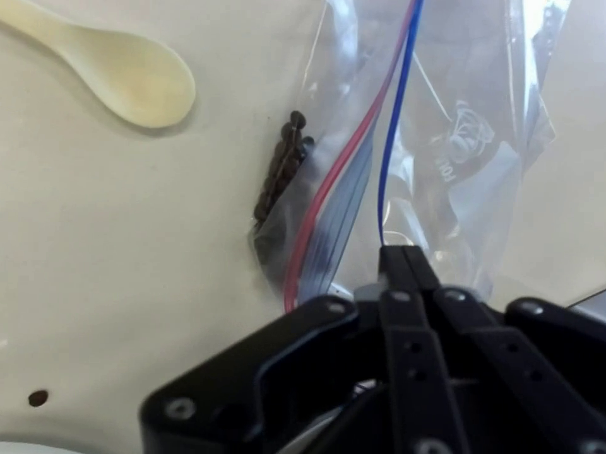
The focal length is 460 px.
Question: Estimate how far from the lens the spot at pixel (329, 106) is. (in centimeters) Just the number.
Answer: 26.3

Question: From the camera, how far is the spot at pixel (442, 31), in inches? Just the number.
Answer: 11.3

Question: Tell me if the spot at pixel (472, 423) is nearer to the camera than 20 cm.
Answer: Yes

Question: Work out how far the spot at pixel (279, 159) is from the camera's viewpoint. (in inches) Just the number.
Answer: 10.0

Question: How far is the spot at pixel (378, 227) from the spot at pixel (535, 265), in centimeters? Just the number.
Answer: 19.6

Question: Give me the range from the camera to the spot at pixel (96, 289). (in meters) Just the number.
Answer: 0.224

